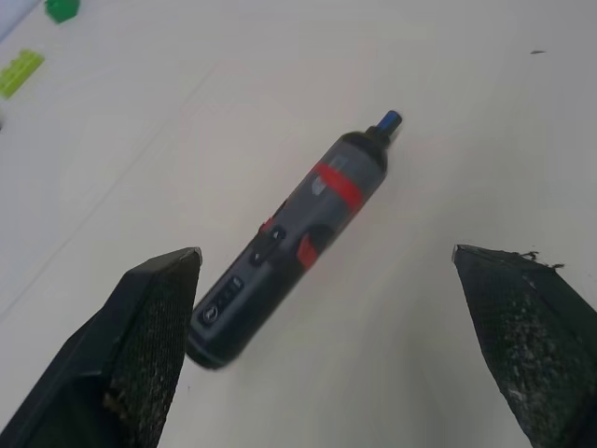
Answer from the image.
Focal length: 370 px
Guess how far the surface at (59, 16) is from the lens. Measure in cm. 45.3 cm
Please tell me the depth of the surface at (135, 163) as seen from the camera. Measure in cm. 29.5 cm
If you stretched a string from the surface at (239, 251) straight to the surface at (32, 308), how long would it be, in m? 0.175 m
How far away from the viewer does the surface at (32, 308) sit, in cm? 27.0 cm
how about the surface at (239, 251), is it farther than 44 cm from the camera No
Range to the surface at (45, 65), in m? 0.424 m
